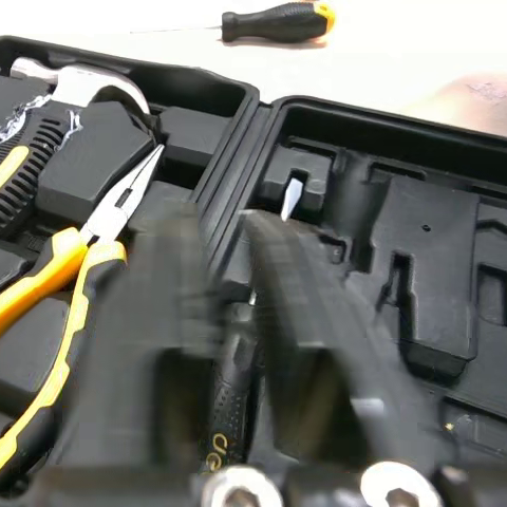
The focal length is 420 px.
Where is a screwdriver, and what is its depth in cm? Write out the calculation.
Pixel: (295, 21)
Edges: (222, 22), (334, 22)
Size in pixels = 334 − 222 = 112 px
Real size ≈ 9.5 cm
Depth = focal length × real size ÷ size in pixels = 420 × 9.5 ÷ 112 = 35.6 cm
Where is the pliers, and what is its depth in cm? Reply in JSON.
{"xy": [67, 254], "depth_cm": 16.6}
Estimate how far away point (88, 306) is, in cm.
15.3
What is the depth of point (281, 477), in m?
0.062
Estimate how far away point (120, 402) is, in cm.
6.1
